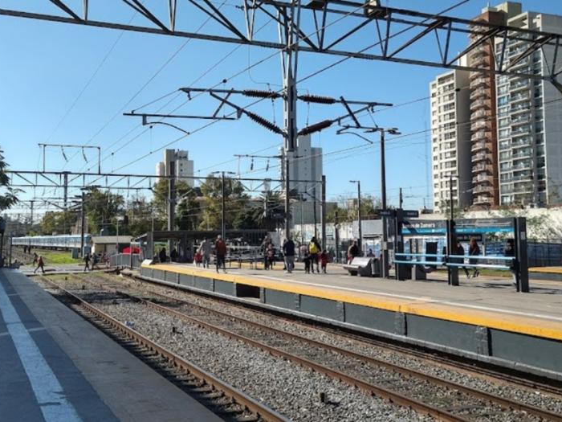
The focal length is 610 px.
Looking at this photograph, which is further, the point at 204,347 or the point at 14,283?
the point at 14,283

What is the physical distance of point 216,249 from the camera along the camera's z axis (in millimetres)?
23978

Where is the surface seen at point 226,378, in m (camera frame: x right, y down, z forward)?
(-0.91, 2.77, 10.11)

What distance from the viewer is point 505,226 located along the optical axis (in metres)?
16.0

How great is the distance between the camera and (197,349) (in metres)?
12.8

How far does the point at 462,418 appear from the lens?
23.8 feet

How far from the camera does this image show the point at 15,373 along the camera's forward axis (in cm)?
926

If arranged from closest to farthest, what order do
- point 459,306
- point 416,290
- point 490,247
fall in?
point 459,306
point 416,290
point 490,247

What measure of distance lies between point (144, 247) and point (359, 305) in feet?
91.7

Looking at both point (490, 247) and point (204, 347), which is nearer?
point (204, 347)

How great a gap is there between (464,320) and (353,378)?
2.15 meters

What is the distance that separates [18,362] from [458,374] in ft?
23.9

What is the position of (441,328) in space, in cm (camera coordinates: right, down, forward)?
(283, 206, 1068)

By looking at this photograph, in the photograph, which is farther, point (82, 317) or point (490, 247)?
point (490, 247)

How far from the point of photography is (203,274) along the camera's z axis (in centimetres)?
2394

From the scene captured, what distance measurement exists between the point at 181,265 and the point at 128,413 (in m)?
25.2

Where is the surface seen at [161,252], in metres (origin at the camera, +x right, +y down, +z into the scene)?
(-7.25, 2.54, 37.13)

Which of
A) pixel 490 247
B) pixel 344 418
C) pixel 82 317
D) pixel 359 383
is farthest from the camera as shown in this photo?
pixel 490 247

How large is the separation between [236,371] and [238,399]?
7.14 ft

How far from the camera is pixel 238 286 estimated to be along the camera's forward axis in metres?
20.7

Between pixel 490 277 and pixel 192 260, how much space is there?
20.1 m

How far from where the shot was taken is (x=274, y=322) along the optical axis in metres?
16.9

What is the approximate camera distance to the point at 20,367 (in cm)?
966
